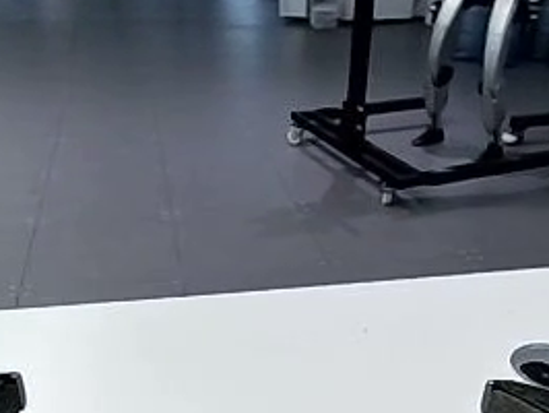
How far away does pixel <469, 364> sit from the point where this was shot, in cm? 41.5 centimeters
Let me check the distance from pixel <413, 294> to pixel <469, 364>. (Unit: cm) 9.4 centimeters
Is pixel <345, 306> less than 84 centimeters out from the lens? yes
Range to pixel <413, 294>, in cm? 49.8 centimeters
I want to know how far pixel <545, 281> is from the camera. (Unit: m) 0.519 meters
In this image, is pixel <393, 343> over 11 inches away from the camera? yes
